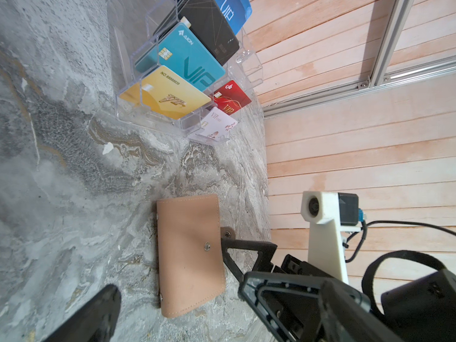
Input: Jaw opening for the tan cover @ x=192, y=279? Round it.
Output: Around 0.07 m across.
